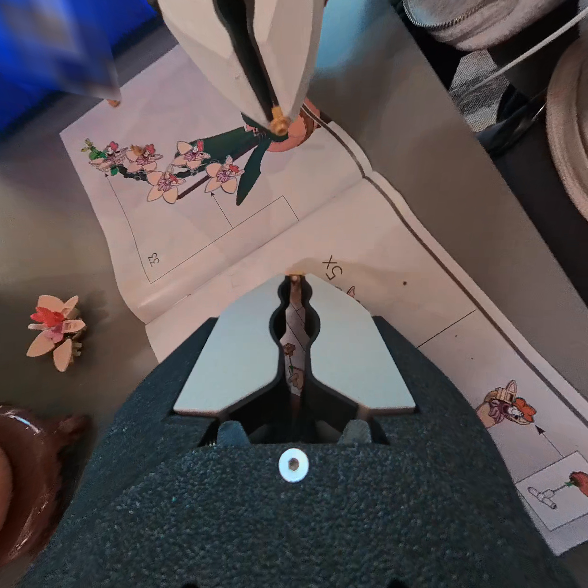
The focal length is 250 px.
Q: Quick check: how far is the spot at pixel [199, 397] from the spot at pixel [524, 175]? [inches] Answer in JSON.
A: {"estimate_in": 10.5}
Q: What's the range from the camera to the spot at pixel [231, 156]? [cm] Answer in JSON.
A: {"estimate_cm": 17.5}
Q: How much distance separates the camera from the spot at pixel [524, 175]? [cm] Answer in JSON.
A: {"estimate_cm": 19.1}
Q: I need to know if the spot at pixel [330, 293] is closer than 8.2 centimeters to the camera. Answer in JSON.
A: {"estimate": false}
